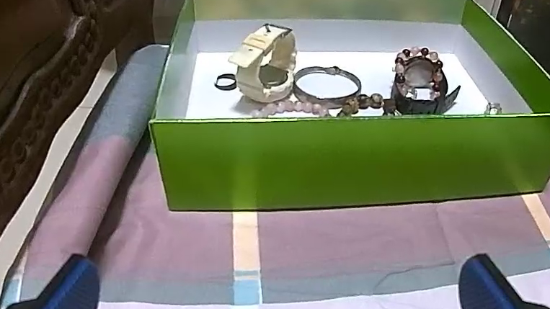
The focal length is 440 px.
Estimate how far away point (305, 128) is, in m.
0.24
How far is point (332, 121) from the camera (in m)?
0.23
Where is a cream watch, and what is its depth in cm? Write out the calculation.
Position in the image: (270, 85)
Edge pixels: (256, 100), (267, 23)
Apparent span = sqrt((267 - 256)**2 + (100 - 23)**2) = 78 px
Physical span ~ 6.3 cm
Distance = focal length * physical span / apparent span = 440 * 6.3 / 78 = 35.5 cm
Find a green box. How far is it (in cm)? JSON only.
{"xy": [238, 163], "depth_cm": 24.9}
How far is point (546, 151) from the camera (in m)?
0.26
